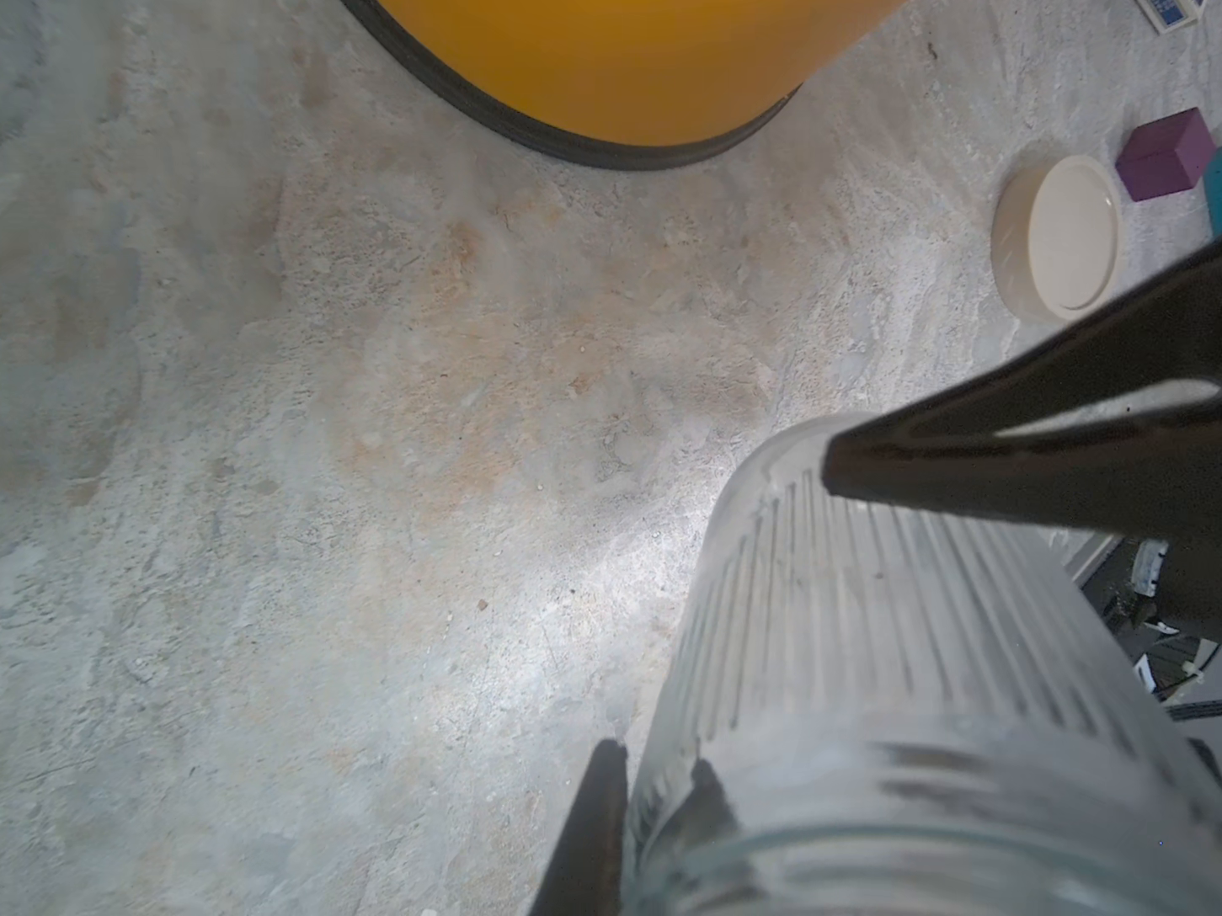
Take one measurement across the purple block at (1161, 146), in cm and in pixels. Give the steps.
Actual span ≈ 4.2 cm
Edges: (1153, 121), (1177, 191)
Span in the image = √((1177 − 1153)² + (191 − 121)²) = 74 px
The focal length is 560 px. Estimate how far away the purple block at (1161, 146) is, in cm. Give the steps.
Depth = focal length × actual span / span in the image = 560 × 4.2 / 74 = 31.8 cm
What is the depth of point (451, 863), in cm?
21.4
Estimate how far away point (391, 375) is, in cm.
19.0
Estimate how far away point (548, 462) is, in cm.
21.5
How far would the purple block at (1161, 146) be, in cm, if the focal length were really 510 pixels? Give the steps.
Depth = focal length × actual span / span in the image = 510 × 4.2 / 74 = 28.9 cm
